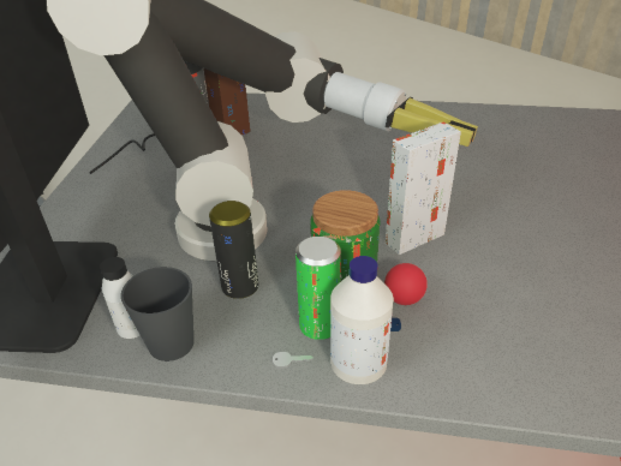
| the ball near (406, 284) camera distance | 766 millimeters |
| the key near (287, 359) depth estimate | 726 millimeters |
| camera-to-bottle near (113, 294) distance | 718 millimeters |
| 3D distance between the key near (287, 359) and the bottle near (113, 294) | 228 millimeters |
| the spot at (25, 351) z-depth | 747 millimeters |
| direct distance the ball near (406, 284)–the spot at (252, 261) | 206 millimeters |
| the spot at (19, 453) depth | 1561 millimeters |
